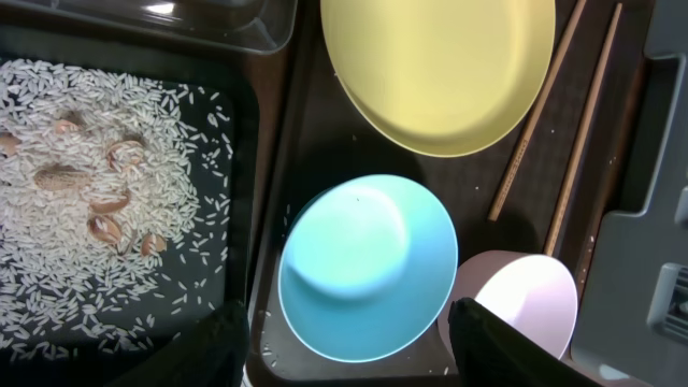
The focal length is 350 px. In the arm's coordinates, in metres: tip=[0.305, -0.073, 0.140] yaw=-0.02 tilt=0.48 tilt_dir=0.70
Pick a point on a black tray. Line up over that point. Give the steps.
Black tray: pixel (29, 43)
Going straight down, the gripper lands at: (263, 214)
Offset right in the image ≈ -0.113 m
Offset up in the image ≈ 0.094 m
Image right, in the arm's axes = (cos(yaw), sin(yaw)) = (cos(-0.02), sin(-0.02)) = (1.000, -0.020)
Image up, in the arm's axes = (-sin(yaw), cos(yaw)) = (0.020, 1.000)
Move = offset right × image right + offset up × image up = -0.113 × (1.000, -0.020) + 0.094 × (0.020, 1.000) = (-0.111, 0.096) m
Goal = tip + move = (0.305, -0.073) + (-0.111, 0.096) = (0.194, 0.023) m
Length of the move = √((-0.111)² + 0.096²) = 0.147 m
Lined up before the move (within 0.02 m)? 0.147 ≥ 0.02, so no
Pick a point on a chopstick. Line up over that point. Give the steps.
Chopstick: pixel (564, 194)
Going straight down, the gripper lands at: (263, 214)
Offset right in the image ≈ 0.269 m
Offset up in the image ≈ 0.003 m
Image right, in the arm's axes = (cos(yaw), sin(yaw)) = (cos(-0.02), sin(-0.02)) = (1.000, -0.020)
Image up, in the arm's axes = (-sin(yaw), cos(yaw)) = (0.020, 1.000)
Move = offset right × image right + offset up × image up = 0.269 × (1.000, -0.020) + 0.003 × (0.020, 1.000) = (0.269, -0.002) m
Goal = tip + move = (0.305, -0.073) + (0.269, -0.002) = (0.574, -0.075) m
Length of the move = √(0.269² + (-0.002)²) = 0.269 m
Lined up before the move (within 0.02 m)? 0.269 ≥ 0.02, so no
